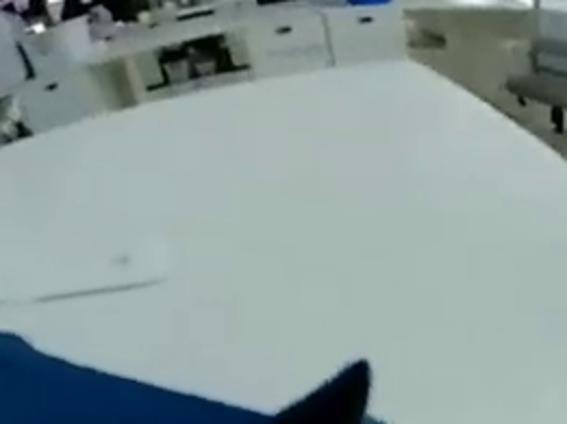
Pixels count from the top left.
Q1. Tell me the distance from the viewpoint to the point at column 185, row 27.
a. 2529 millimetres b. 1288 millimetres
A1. a.

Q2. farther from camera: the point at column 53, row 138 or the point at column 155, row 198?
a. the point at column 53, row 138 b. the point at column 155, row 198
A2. a.

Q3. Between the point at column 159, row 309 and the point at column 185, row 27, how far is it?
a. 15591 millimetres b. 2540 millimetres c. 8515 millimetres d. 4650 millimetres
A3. b.

